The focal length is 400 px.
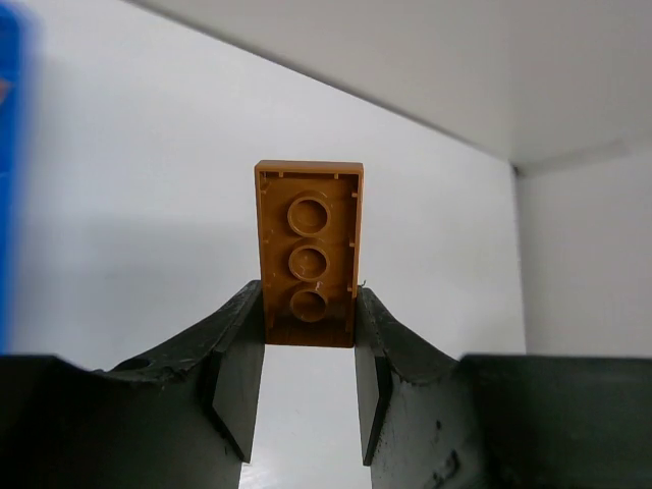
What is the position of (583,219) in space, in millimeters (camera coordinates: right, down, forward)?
(533, -59, 821)

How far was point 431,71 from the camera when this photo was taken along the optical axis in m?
0.503

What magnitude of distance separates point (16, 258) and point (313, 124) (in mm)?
344

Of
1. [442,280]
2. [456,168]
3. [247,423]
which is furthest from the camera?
[456,168]

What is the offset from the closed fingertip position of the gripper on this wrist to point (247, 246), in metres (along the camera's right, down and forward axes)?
(-0.079, -0.019, 0.283)

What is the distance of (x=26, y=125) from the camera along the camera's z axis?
312 millimetres

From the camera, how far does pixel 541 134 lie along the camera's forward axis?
678mm

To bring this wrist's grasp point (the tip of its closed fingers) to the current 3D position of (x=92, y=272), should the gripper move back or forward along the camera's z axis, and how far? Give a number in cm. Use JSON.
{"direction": "forward", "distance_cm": 18.5}

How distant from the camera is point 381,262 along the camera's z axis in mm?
572

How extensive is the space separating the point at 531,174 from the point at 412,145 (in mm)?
399

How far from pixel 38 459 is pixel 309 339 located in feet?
0.356

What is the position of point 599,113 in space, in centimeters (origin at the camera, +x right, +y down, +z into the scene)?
(41.3, -20.3, 59.7)

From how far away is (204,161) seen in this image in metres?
0.409

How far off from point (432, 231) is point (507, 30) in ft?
1.033

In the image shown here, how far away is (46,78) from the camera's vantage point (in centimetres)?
32.4

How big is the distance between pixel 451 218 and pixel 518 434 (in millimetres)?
704

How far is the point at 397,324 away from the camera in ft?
0.335

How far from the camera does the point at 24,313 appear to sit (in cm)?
30.2

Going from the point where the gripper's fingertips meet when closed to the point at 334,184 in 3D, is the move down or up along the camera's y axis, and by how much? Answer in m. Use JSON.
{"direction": "up", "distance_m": 0.036}

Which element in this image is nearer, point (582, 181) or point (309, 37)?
point (309, 37)

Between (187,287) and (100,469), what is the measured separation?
0.358 meters

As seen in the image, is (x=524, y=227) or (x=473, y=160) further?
(x=524, y=227)

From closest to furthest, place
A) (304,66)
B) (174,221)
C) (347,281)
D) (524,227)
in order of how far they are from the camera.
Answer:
(347,281) < (174,221) < (304,66) < (524,227)

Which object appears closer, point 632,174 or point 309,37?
point 309,37

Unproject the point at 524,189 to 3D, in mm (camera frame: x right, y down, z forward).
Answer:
(455, -134, 913)

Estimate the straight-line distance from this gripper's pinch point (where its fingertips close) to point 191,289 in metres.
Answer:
0.271

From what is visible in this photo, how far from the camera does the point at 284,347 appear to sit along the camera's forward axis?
0.453m
